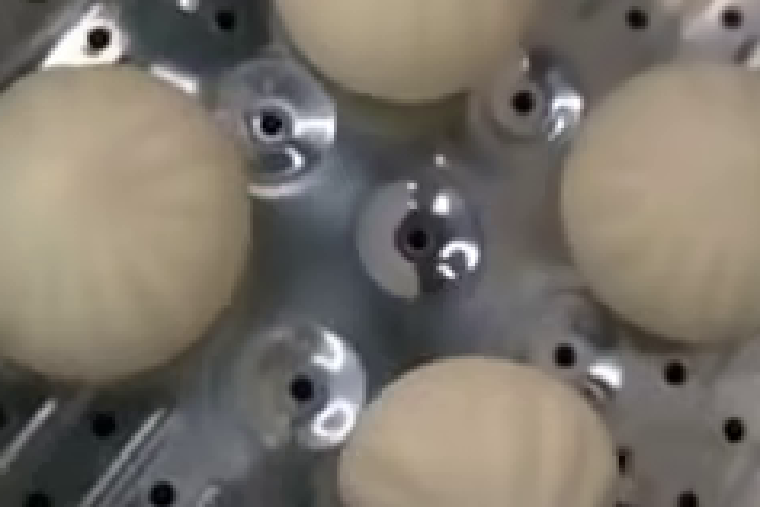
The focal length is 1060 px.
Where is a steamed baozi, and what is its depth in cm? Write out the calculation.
Pixel: (94, 174)
Edges: (91, 68), (91, 380)
Apparent size = 380 − 68 = 312 px
Physical size ≈ 7.3 cm
Distance from the camera = focal length × physical size ÷ apparent size = 1060 × 7.3 ÷ 312 = 24.8 cm
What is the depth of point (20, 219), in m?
0.233
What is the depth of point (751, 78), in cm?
27.2
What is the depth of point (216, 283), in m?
0.254
